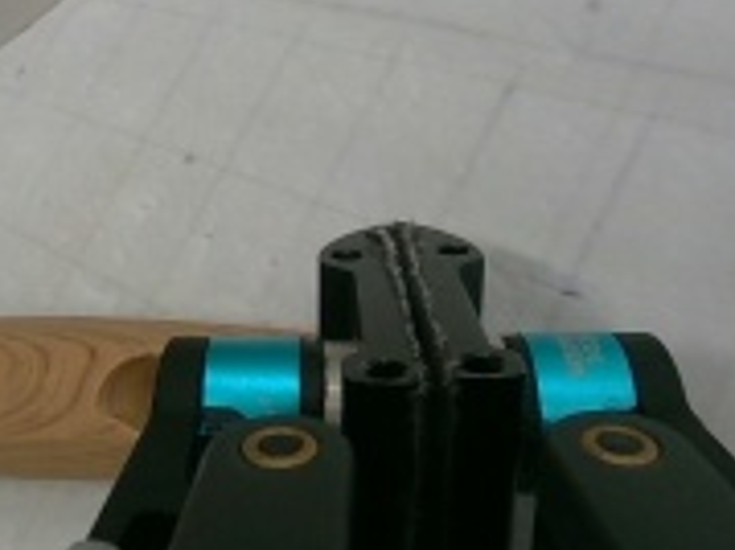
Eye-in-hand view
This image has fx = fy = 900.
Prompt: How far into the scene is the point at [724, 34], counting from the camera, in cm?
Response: 10.9 cm

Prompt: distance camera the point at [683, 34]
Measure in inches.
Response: 4.4 in

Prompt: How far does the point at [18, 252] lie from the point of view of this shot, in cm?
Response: 15.3 cm

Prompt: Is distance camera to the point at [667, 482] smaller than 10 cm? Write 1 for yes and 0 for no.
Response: 1

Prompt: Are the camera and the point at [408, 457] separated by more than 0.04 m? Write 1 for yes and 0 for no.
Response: 1

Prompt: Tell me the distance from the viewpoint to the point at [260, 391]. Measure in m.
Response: 0.078 m

